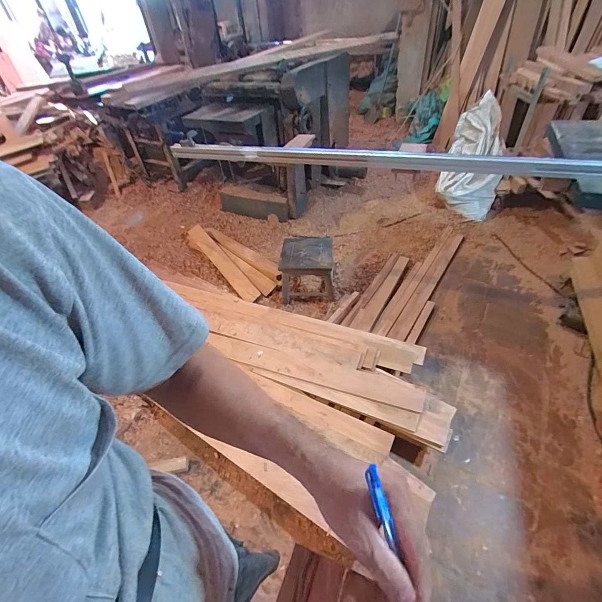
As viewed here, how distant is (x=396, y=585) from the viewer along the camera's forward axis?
255 mm

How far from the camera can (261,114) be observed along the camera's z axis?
191.3 cm

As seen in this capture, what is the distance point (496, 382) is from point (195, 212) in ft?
7.809

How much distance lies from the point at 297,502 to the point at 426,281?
54.42 inches

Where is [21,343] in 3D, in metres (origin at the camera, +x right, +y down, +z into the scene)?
(-0.157, 0.024, 0.178)

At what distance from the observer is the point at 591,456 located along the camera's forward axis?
1.155m

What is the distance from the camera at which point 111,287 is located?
258 millimetres

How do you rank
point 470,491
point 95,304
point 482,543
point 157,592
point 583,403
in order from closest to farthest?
point 95,304, point 157,592, point 482,543, point 470,491, point 583,403

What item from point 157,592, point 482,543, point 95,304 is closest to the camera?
point 95,304

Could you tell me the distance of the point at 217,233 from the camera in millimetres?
2350

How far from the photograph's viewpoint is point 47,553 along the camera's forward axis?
0.602 ft

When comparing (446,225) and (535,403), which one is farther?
(446,225)

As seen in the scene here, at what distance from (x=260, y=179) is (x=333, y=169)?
0.575m

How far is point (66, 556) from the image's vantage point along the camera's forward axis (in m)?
0.193

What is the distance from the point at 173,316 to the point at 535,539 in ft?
4.393

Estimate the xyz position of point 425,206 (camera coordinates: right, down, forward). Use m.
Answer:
(0.981, -0.740, 2.486)

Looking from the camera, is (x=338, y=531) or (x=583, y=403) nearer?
(x=338, y=531)

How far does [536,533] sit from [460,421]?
392 millimetres

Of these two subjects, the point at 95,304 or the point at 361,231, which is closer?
the point at 95,304

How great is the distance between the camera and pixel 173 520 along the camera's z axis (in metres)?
0.347

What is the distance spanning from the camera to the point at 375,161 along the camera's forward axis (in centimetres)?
106.7

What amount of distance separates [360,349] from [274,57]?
169.3 cm

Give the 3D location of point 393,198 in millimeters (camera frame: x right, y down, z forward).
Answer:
(775, -855, 2649)
